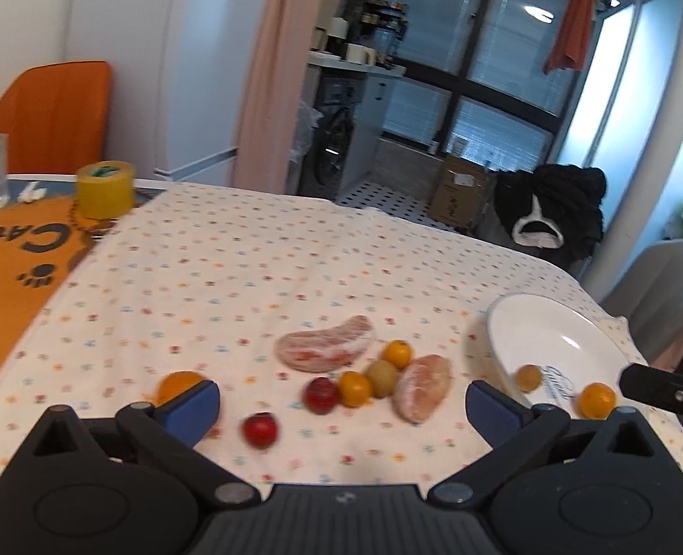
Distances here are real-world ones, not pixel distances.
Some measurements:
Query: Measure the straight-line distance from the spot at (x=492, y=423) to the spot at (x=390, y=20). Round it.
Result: Best guess: 2.9 metres.
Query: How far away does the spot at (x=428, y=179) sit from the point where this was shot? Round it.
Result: It's roughly 2.7 metres from the lens.
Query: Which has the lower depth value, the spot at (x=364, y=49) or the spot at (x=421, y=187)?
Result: It's the spot at (x=364, y=49).
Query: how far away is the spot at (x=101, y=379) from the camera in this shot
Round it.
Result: 0.2 metres, roughly.
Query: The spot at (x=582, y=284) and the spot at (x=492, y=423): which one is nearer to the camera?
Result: Should be the spot at (x=492, y=423).
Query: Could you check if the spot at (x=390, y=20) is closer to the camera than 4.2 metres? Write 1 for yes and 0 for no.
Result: 1
